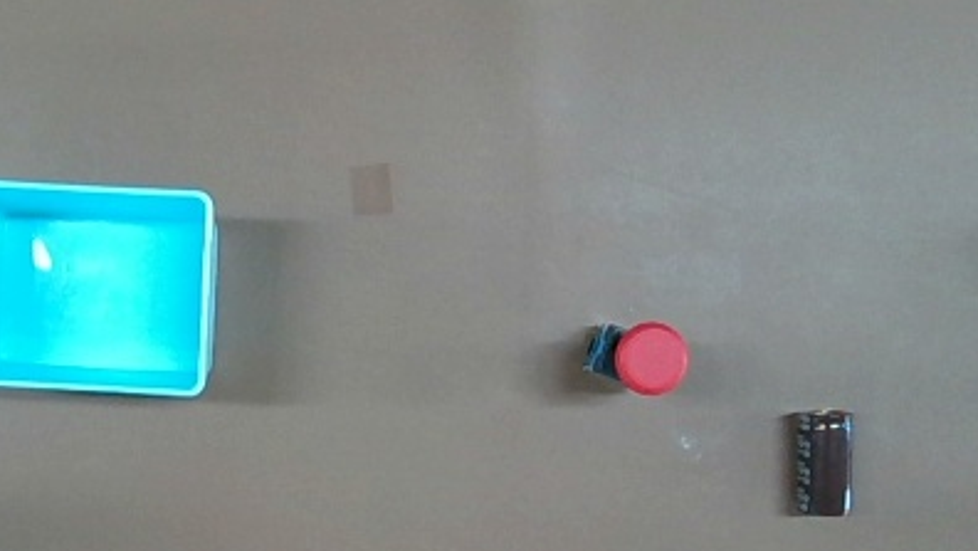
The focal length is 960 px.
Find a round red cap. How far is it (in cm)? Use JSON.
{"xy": [650, 354], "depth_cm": 50.2}
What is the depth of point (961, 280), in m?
0.577
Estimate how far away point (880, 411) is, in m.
0.582
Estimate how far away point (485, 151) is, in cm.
57.1
